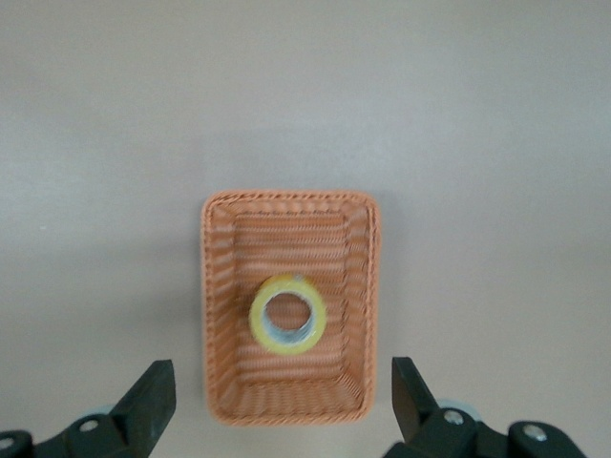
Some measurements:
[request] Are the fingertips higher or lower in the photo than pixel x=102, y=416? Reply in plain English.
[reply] In the photo, the fingertips appear higher than pixel x=102, y=416.
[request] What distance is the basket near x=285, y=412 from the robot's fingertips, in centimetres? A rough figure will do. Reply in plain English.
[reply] 43 cm.
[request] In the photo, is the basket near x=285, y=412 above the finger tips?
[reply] No.
